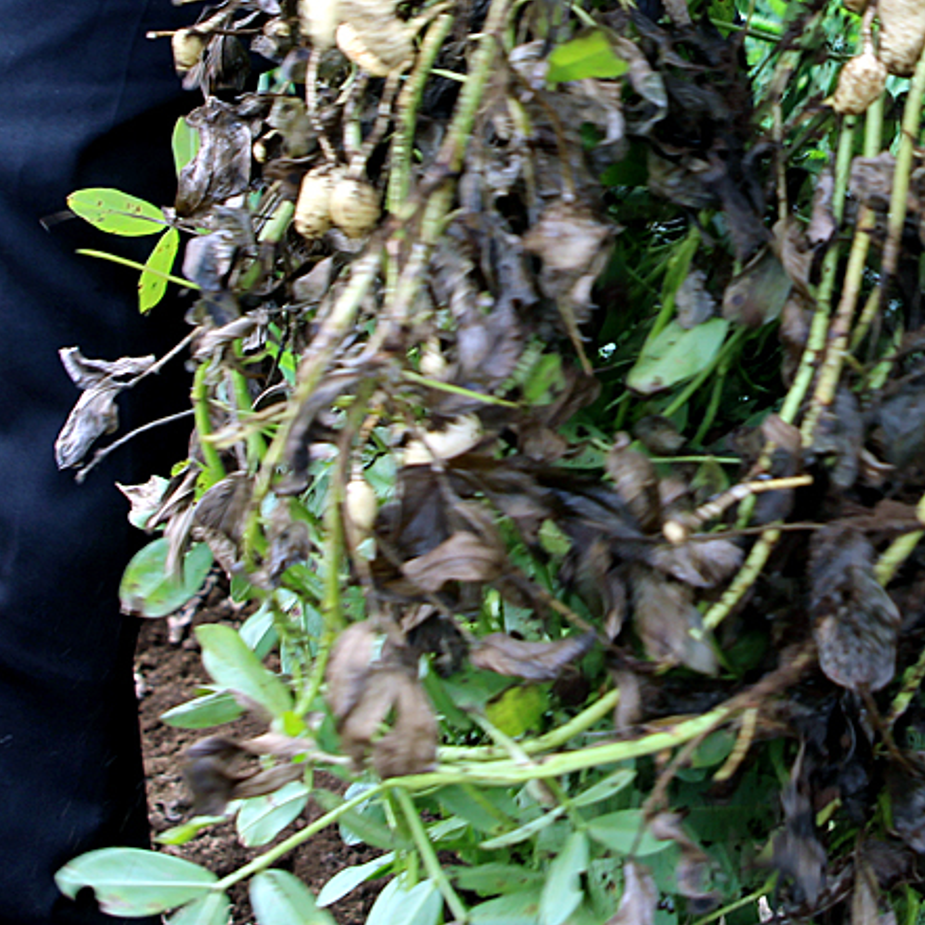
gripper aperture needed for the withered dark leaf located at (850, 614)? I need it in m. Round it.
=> 0.03 metres.
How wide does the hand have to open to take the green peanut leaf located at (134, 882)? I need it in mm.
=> 24 millimetres.
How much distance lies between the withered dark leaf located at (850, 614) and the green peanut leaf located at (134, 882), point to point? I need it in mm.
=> 255 millimetres.
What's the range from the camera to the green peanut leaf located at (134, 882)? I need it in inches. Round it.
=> 31 inches.
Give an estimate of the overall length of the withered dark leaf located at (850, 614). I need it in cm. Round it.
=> 5 centimetres.
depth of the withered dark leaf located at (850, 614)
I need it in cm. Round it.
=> 76 centimetres.
